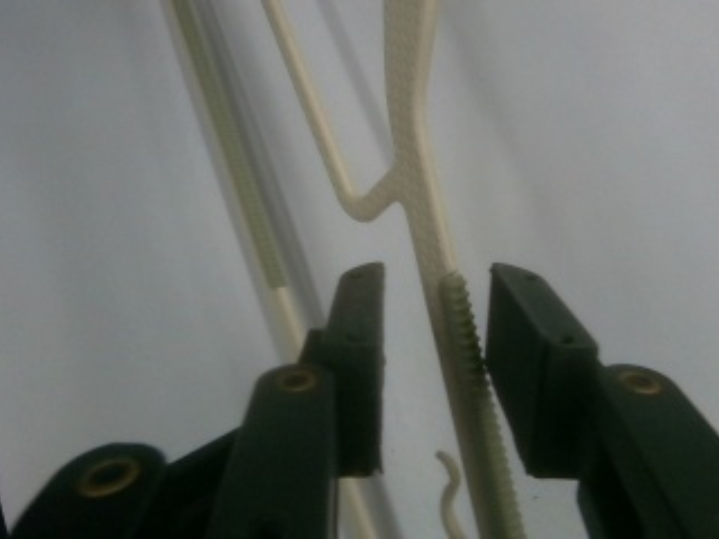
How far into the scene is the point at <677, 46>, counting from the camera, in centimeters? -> 22.8 centimeters.
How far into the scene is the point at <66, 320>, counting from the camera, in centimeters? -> 17.8 centimeters.
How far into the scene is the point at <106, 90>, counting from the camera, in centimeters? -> 19.9 centimeters.
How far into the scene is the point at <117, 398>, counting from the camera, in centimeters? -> 17.3 centimeters.
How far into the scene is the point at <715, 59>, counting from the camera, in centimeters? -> 22.8 centimeters.
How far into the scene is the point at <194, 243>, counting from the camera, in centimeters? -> 18.7 centimeters.
